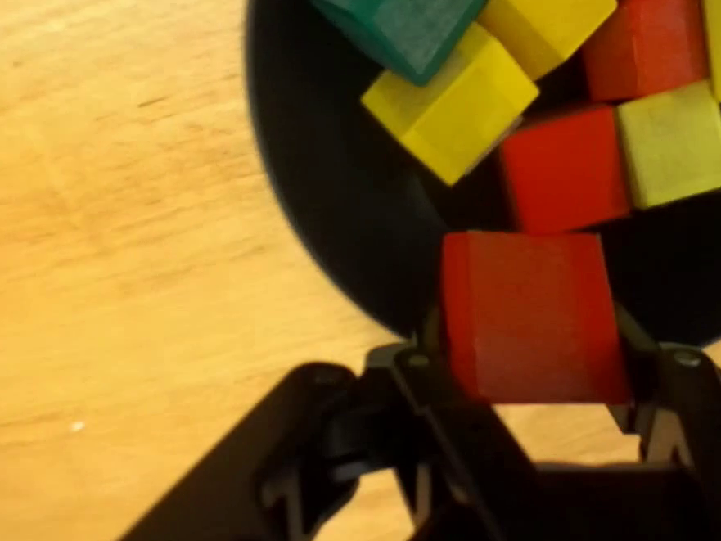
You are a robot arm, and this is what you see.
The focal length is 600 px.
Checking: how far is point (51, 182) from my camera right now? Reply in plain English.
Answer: Depth: 0.24 metres.
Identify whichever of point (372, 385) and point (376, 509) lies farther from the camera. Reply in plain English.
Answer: Point (376, 509) is deeper.
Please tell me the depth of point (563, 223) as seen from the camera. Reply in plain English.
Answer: 0.19 metres.
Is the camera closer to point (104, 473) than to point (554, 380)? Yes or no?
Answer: no
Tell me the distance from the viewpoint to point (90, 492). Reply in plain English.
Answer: 0.30 metres from the camera.
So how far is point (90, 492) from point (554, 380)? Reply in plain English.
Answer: It comes to 0.26 metres.
